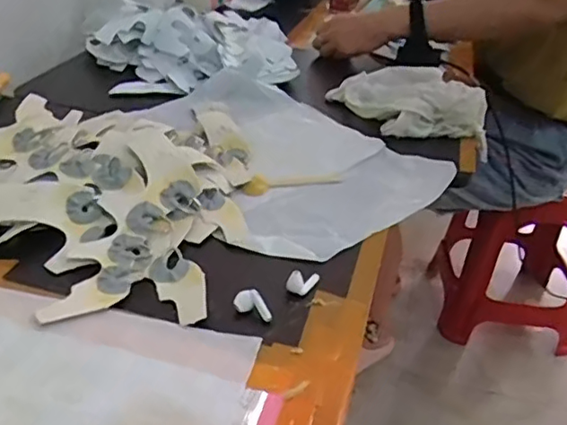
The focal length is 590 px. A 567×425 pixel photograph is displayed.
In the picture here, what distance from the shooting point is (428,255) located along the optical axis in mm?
1833

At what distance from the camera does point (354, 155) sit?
692mm

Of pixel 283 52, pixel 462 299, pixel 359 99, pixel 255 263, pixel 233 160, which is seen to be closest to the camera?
pixel 255 263

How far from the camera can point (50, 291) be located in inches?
18.21

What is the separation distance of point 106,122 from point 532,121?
2.990 feet

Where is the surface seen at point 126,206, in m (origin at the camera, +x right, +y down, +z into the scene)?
(-0.139, -0.005, 0.526)

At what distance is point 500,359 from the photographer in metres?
1.471

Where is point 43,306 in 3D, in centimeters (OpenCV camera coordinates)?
(-17.8, 7.0, 44.3)

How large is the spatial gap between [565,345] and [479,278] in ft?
0.912

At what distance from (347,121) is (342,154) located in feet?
0.318

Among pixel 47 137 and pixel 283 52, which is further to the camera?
pixel 283 52

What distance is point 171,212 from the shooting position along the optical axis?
0.537 metres

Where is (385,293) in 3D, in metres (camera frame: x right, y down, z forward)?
(0.270, 0.215, 1.561)

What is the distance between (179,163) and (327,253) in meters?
0.163

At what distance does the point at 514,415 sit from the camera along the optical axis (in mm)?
1366

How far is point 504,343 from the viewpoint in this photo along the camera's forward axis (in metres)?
1.508

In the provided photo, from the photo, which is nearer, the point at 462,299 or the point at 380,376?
the point at 380,376

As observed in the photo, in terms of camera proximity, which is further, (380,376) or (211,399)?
(380,376)

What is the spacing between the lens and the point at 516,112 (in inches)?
46.53

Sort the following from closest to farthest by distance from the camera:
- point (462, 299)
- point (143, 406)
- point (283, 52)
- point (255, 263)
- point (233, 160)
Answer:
point (143, 406), point (255, 263), point (233, 160), point (283, 52), point (462, 299)

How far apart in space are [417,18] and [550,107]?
1.486 ft

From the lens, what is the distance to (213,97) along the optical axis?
2.554 ft

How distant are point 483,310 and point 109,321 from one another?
126.2cm
